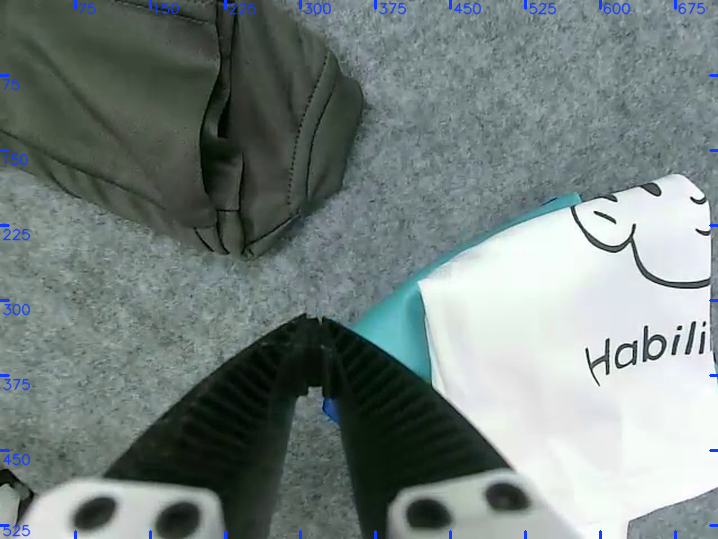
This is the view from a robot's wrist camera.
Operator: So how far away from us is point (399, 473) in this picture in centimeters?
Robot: 8.4 centimetres
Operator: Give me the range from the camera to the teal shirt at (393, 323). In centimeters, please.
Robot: 22.3 centimetres
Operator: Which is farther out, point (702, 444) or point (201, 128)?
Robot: point (702, 444)
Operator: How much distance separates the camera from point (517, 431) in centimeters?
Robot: 21.5 centimetres
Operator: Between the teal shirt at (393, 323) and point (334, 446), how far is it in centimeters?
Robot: 9.6 centimetres
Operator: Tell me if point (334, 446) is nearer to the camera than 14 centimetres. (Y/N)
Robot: N
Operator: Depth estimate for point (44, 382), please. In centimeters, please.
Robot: 24.5 centimetres
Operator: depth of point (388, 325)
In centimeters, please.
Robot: 22.4 centimetres
